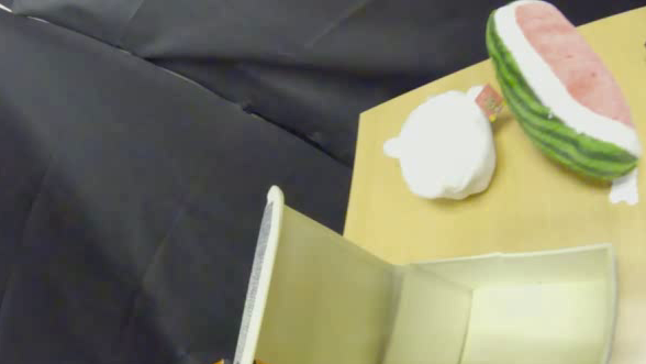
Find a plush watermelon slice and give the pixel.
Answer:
(561, 86)

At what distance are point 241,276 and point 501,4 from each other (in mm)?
992

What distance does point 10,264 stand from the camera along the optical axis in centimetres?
55.6

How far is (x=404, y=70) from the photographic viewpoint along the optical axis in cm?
75.7

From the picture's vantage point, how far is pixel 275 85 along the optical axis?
34.28 inches

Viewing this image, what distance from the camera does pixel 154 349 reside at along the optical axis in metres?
0.77

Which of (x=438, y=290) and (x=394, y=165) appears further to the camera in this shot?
(x=394, y=165)

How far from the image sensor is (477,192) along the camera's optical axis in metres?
0.49

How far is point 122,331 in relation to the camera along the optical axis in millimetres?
718

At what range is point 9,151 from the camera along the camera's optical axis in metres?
0.58

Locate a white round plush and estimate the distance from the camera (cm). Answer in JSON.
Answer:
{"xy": [446, 145], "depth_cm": 44.6}

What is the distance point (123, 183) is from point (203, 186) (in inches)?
8.29

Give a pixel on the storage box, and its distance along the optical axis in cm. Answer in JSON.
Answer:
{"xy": [507, 335], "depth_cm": 33.4}

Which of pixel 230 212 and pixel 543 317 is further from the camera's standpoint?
pixel 230 212

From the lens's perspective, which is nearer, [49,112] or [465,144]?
[465,144]

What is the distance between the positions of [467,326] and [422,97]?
49.5 cm

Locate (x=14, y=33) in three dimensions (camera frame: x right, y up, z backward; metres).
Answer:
(-0.759, 0.483, -0.572)

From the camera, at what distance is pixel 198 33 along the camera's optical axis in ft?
2.39

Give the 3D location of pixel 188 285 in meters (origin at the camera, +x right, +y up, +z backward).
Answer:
(-0.349, -0.313, -0.849)

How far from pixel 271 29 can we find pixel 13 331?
1.03m
